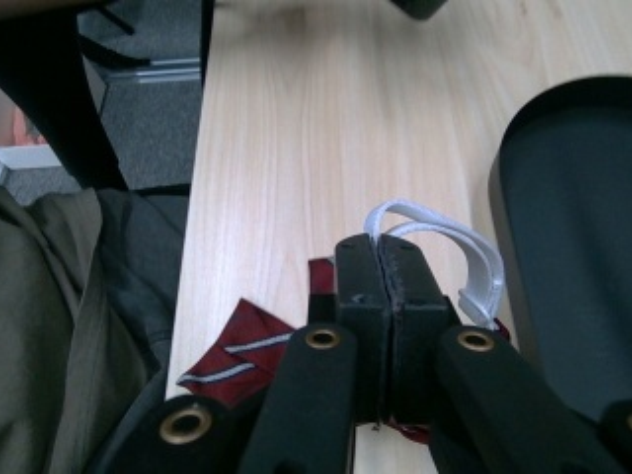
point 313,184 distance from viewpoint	295 mm
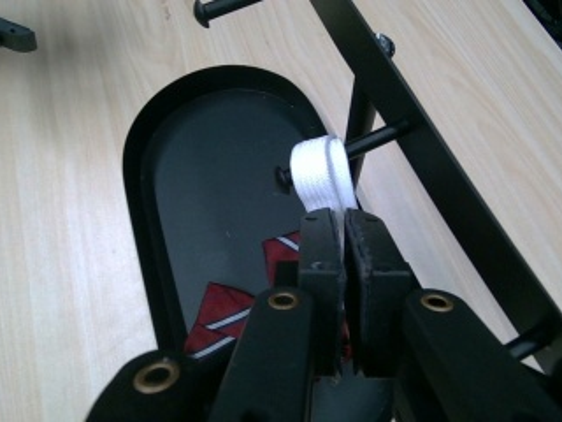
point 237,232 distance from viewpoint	292 mm
